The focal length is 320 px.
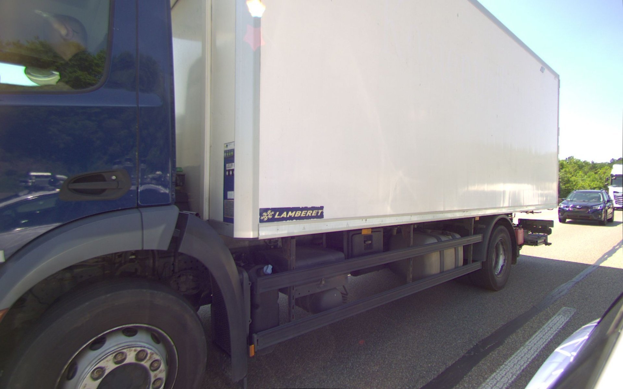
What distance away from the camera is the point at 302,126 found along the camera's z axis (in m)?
2.42

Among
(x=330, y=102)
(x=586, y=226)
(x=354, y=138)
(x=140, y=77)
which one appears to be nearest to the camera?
(x=140, y=77)

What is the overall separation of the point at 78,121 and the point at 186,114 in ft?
2.23

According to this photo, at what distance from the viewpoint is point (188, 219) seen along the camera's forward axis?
266 cm

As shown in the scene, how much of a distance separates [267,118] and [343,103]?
30.5 inches

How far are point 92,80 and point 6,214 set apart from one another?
744 mm

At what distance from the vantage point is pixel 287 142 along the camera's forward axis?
91.4 inches

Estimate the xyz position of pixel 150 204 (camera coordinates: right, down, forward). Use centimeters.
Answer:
(-90, 8, 185)

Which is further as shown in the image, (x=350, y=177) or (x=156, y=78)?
(x=350, y=177)

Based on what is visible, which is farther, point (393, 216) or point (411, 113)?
point (411, 113)

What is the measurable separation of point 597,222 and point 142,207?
21.4 meters

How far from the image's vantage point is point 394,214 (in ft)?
9.72

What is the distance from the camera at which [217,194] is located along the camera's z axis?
256 centimetres

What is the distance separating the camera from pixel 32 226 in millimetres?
1502

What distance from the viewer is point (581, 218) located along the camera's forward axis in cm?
1560

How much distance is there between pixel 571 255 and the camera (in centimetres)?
773

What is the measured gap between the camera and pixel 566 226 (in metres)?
14.2

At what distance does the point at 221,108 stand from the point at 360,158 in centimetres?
123

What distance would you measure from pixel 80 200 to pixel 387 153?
2.41m

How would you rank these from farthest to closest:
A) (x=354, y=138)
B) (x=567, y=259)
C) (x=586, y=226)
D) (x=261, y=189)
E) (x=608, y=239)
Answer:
(x=586, y=226) → (x=608, y=239) → (x=567, y=259) → (x=354, y=138) → (x=261, y=189)

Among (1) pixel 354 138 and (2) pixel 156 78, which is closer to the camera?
(2) pixel 156 78

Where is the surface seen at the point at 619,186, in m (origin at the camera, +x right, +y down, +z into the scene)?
(27.18, -0.39, 28.03)

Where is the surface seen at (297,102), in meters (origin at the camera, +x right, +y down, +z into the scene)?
(-0.07, -0.61, 2.32)
